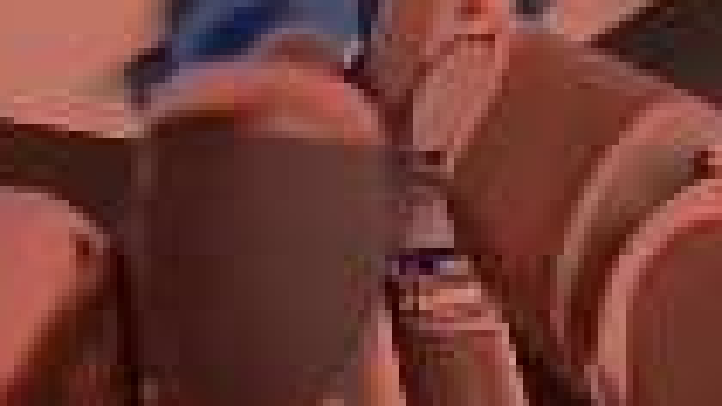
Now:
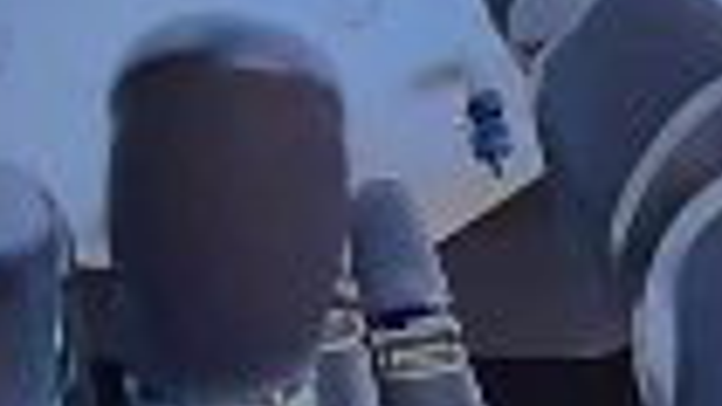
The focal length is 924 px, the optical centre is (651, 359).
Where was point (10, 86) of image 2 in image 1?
out of view
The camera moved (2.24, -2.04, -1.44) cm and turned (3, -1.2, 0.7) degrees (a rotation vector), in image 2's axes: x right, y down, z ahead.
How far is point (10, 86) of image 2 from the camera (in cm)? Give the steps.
In image 1: out of view, so can't triangulate
Depth by eye ≈ 18.9 cm
